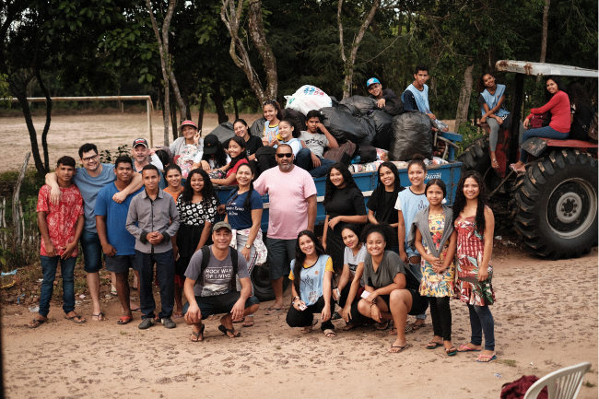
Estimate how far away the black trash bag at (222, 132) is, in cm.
728.1
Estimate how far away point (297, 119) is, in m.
7.22
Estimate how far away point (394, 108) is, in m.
7.63
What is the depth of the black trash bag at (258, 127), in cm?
736.7
